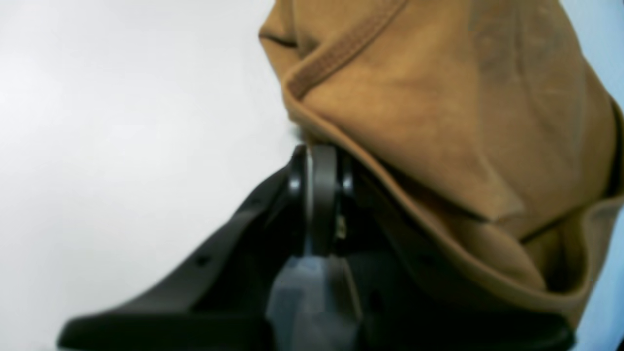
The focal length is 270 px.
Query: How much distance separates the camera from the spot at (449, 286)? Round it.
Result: 0.06 metres
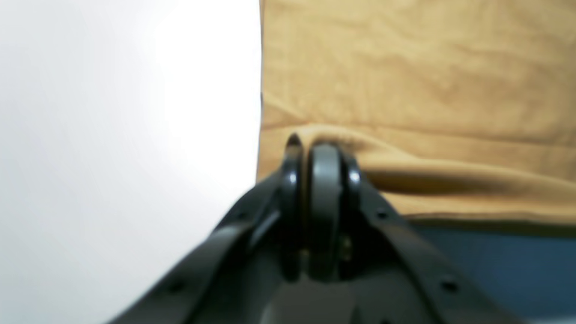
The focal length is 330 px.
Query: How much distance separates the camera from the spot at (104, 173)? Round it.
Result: 0.19 metres
